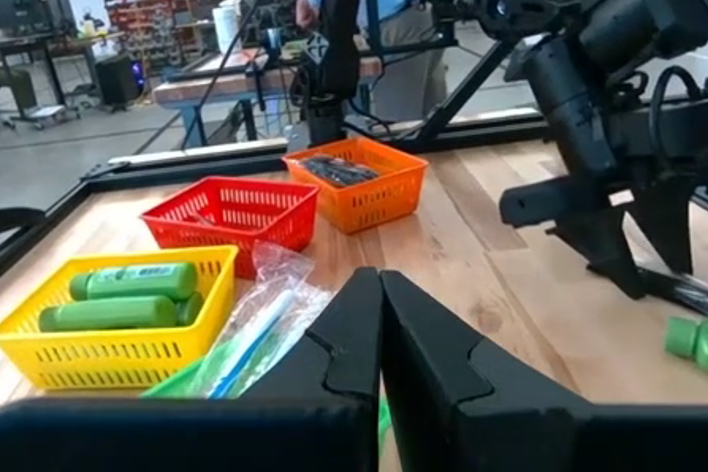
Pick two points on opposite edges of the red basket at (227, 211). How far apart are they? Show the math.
Real span: about 16.3 cm
Edges: (143, 219), (311, 234)
Span in pixels = sqrt((311 - 143)^2 + (234 - 219)^2) = 169 px
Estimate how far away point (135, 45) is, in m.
4.238
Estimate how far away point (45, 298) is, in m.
0.394
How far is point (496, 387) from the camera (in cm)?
6.0
